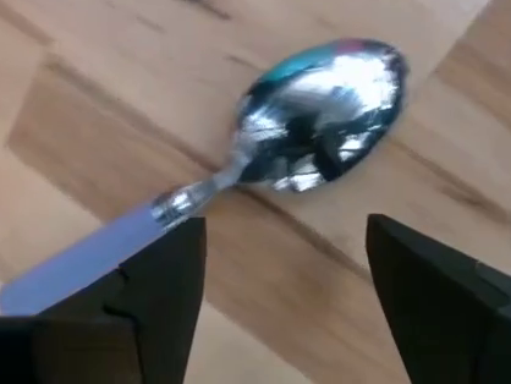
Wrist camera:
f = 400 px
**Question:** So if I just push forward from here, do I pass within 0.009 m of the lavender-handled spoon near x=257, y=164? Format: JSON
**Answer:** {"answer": false}

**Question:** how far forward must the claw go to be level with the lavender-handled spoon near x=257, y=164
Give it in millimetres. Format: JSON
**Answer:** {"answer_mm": 8}

